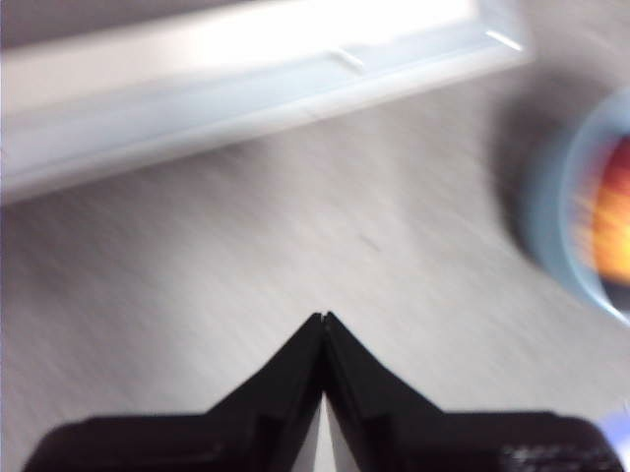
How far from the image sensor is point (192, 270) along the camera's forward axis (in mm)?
203

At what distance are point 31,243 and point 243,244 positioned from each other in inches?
3.36

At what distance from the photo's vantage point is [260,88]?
0.685 feet

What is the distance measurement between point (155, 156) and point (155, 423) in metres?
0.159

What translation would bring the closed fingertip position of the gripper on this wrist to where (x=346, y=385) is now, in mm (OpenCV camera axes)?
(4, 0, -35)

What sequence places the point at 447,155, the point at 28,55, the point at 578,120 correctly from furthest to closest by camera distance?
the point at 578,120 > the point at 447,155 > the point at 28,55

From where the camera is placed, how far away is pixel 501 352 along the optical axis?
26.4cm

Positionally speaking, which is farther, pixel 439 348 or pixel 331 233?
pixel 439 348

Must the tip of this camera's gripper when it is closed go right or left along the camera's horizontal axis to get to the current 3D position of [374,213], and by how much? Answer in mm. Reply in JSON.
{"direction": "right", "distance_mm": 26}

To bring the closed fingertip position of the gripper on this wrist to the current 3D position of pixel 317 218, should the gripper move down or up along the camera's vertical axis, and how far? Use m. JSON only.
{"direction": "up", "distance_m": 0.039}

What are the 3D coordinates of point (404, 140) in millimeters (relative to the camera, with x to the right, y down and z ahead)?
(43, -51, 235)

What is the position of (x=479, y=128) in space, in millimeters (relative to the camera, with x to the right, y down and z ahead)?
(88, -61, 250)

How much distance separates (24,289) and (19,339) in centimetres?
2.1

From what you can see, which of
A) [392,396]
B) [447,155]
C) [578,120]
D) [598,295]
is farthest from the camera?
[578,120]

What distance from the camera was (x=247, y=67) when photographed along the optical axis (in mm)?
206

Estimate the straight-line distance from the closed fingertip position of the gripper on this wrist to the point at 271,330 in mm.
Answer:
99

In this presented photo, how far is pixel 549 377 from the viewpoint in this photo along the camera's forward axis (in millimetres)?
278

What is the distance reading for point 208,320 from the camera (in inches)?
8.13

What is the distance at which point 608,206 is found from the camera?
21.7 cm

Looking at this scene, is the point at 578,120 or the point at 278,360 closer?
the point at 278,360

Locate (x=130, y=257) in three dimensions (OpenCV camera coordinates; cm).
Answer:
(-8.3, 0.9, 19.4)

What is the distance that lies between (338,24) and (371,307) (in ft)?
0.469

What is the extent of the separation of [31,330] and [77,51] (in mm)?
116

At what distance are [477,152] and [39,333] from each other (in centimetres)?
23.1

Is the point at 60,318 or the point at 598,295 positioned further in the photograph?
the point at 598,295

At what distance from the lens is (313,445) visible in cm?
10.8

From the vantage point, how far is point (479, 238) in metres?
0.255
